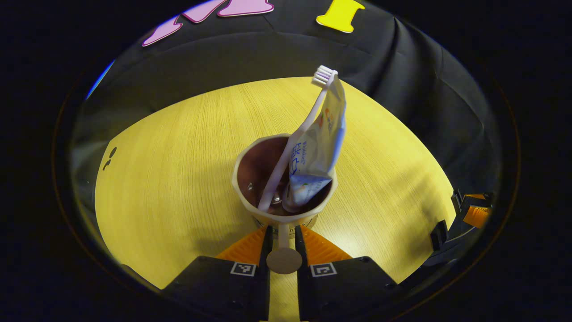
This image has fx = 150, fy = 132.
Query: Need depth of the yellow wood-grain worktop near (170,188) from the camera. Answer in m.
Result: 0.184 metres
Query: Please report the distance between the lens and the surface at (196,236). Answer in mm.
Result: 147 millimetres
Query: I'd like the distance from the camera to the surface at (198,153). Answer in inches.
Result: 9.1 inches
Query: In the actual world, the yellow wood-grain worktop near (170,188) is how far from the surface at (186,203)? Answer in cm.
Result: 5.3 centimetres
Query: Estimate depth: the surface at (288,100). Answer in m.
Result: 0.335 metres
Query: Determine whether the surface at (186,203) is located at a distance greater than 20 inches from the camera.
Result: No
